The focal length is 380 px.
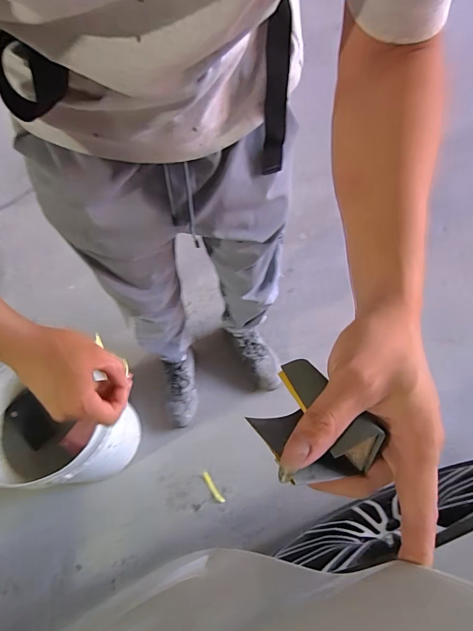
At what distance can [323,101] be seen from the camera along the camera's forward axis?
1281mm

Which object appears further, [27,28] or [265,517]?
[265,517]

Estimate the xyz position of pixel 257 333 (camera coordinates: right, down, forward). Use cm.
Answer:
(6.4, 5.8, 113.6)

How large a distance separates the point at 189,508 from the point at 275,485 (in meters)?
0.254

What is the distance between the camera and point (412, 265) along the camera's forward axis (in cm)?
24.8

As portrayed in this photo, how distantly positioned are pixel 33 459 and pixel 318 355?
0.815 m

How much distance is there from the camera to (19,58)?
0.408 m

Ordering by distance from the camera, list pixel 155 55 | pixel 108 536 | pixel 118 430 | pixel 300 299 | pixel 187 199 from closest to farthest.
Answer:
pixel 155 55
pixel 187 199
pixel 118 430
pixel 108 536
pixel 300 299

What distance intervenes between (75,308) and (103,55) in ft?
3.785

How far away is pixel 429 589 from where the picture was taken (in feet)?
1.253

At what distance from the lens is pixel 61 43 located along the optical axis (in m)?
0.317

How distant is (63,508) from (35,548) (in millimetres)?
121

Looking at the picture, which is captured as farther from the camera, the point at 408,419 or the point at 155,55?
the point at 155,55

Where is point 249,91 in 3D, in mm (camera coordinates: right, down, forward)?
(17, -253, 463)

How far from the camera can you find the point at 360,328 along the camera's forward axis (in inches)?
9.01

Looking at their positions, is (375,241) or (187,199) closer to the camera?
(375,241)

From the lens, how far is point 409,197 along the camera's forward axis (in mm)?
267

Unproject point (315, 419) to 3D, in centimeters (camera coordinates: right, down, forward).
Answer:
(4.5, 5.9, 20.5)

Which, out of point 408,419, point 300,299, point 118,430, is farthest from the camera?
point 300,299

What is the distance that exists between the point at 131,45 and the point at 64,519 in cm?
116.5

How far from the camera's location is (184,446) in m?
1.092

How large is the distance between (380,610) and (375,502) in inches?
18.34

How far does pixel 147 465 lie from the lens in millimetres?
1090
